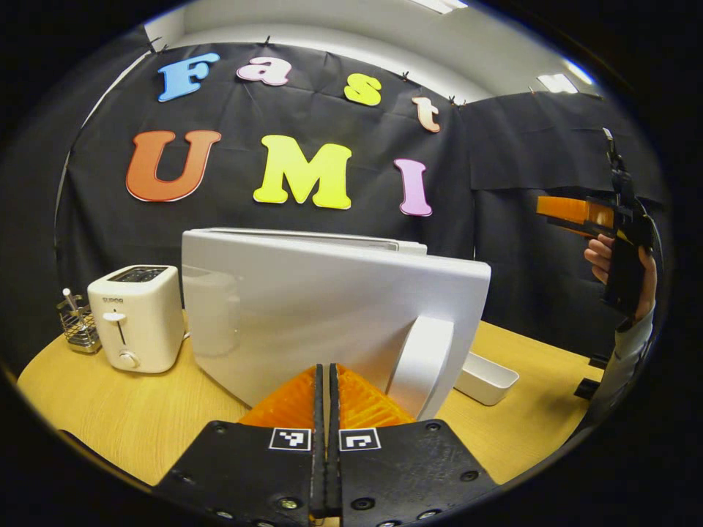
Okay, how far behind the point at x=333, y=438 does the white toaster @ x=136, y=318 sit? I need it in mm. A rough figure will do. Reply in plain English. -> The depth of the white toaster @ x=136, y=318 exceeds that of the point at x=333, y=438 by 146 millimeters.
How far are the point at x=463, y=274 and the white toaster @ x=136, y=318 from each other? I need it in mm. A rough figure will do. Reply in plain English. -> A string stretched from the point at x=463, y=274 to the white toaster @ x=136, y=318 would measure 371 millimeters.
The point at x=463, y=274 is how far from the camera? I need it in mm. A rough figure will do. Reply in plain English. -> The point at x=463, y=274 lies at roughly 118 millimeters from the camera.
